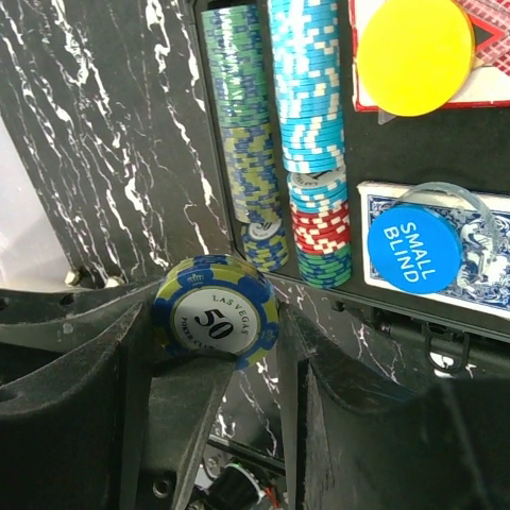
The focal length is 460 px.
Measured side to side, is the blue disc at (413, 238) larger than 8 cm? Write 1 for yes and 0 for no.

0

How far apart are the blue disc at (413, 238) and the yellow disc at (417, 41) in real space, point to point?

9.2 cm

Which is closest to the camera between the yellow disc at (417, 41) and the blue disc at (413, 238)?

the yellow disc

